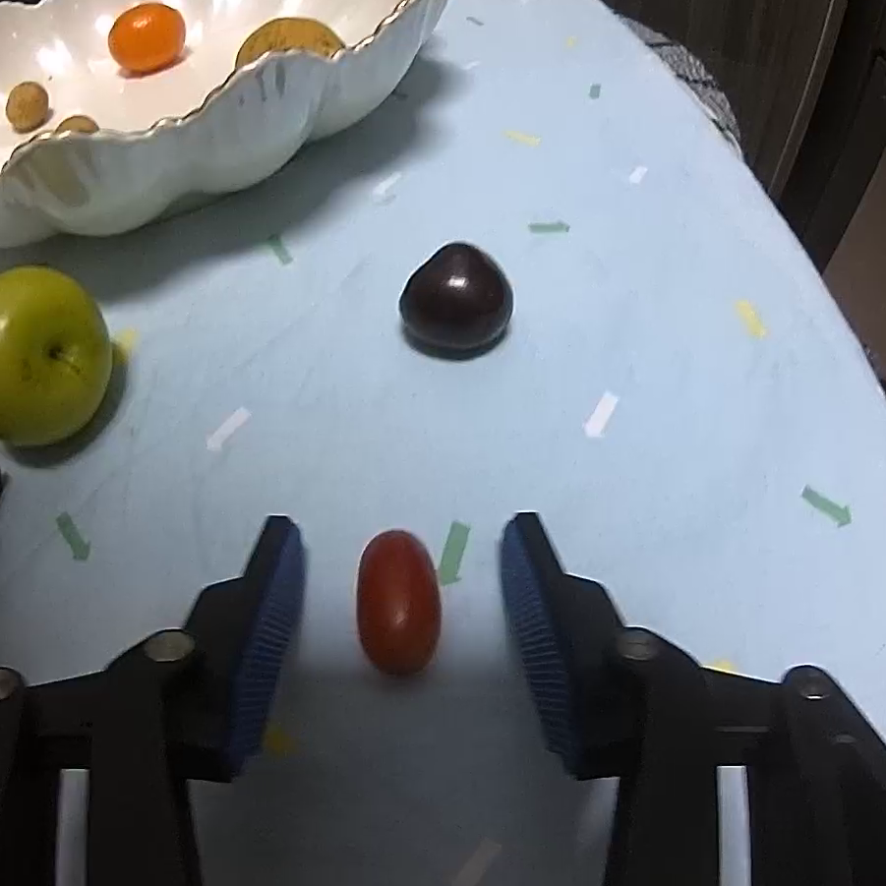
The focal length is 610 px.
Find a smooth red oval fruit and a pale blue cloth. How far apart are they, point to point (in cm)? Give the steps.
Smooth red oval fruit: pixel (399, 593), depth ~ 11.0 cm
Pale blue cloth: pixel (339, 846), depth ~ 8.9 cm
Difference in the image plane ~ 4.9 cm
Depth difference = 11.0 - 8.9 = 2.1 cm
Straight-line distance = sqrt(difference in the image plane**2 + depth difference**2) = sqrt(4.9**2 + 2.1**2) = 5.3 cm
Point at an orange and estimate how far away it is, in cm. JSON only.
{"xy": [147, 33], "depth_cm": 26.6}
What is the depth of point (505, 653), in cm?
11.3
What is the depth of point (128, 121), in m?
0.25
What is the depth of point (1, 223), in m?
0.16
